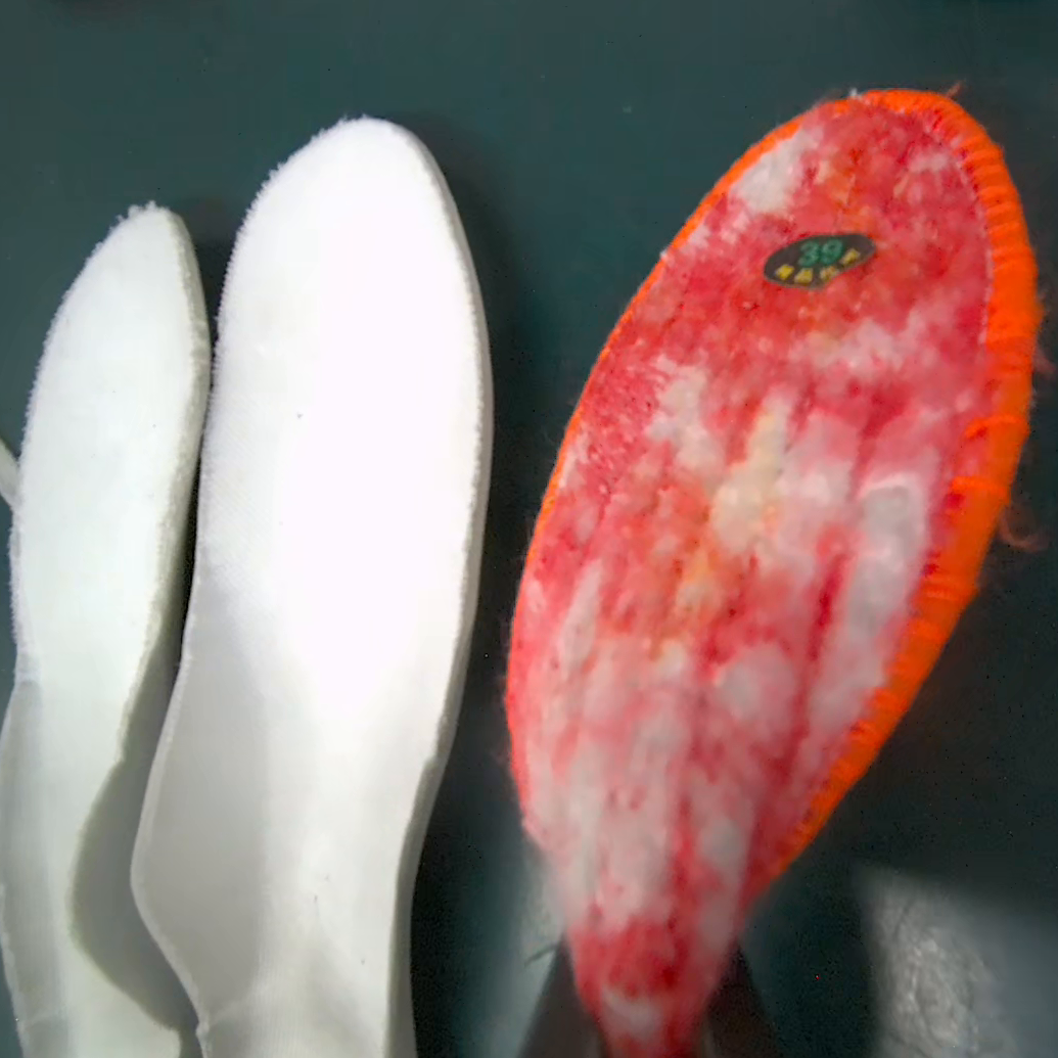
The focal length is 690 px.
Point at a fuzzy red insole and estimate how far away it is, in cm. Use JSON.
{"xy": [781, 465], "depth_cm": 8.9}
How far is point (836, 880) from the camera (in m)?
0.136
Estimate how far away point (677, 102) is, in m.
0.151
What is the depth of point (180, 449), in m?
0.173
